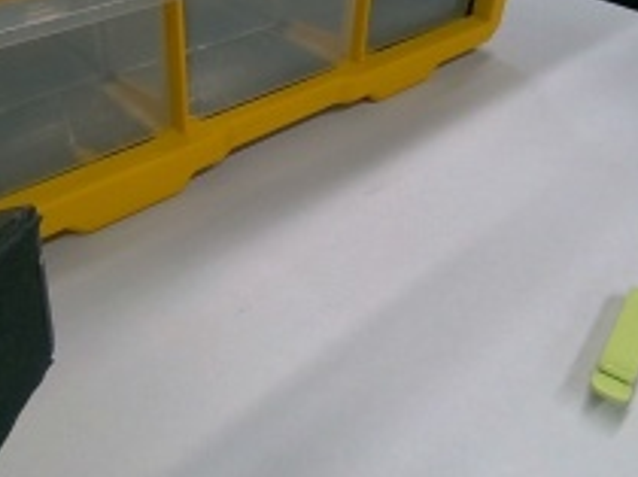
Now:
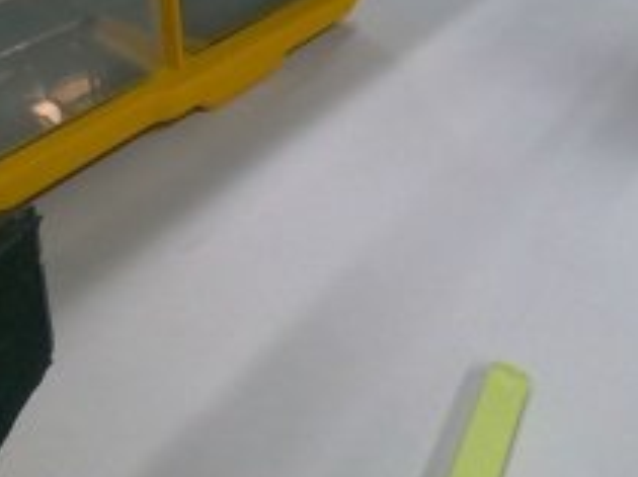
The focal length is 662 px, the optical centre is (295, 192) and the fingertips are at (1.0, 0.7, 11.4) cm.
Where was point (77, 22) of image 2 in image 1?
[272, 25]
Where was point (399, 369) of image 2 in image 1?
[550, 289]
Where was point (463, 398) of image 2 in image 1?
[606, 313]
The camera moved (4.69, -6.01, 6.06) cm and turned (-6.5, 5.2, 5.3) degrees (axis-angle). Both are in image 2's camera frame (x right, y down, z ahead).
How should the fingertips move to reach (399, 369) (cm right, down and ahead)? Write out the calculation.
In image 1: (550, 289)
Lens distortion: small
With the camera's turn undone = (550, 289) rotated by (6.5, -5.2, -5.3) degrees = (486, 191)
Disparity in y = 191 − 369 = -178 px
Pixels from centre = 191 − 192 = -1 px
Depth = (focal length × move down − pixels from centre × move ahead) / disparity = (662 × (-6.01) − (-1) × 6.06) / (-178) = (-3978.62 − (-6.06)) / (-178) = -3972.56 / (-178) = 22.3 cm
Right of the camera = (x − centre x) × depth / focal length = (399 − 295) × 22.3 / 662 = 3.5 cm
Down from the camera = (y − centre y) × depth / focal length = (369 − 192) × 22.3 / 662 = 6.0 cm
Offset = (right, down, depth) − fingertips = (3.5, 6.0, 22.3) − (1.0, 0.7, 11.4) = (2.5, 5.3, 10.9) cm
If I closed now, would that point be between the fingertips? no
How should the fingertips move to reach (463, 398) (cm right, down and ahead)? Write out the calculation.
In image 1: (606, 313)
Lens distortion: small
With the camera's turn undone = (606, 313) rotated by (6.5, -5.2, -5.3) degrees = (538, 209)
Disparity in y = 209 − 398 = -189 px
Pixels from centre = 209 − 192 = 17 px
Depth = (focal length × move down − pixels from centre × move ahead) / disparity = (662 × (-6.01) − 17 × 6.06) / (-189) = (-3978.62 − 103.02) / (-189) = -4081.64 / (-189) = 21.6 cm
Right of the camera = (x − centre x) × depth / focal length = (463 − 295) × 21.6 / 662 = 5.5 cm
Down from the camera = (y − centre y) × depth / focal length = (398 − 192) × 21.6 / 662 = 6.7 cm
Offset = (right, down, depth) − fingertips = (5.5, 6.7, 21.6) − (1.0, 0.7, 11.4) = (4.5, 6.0, 10.2) cm
If I closed now, would that point be between the fingertips? no
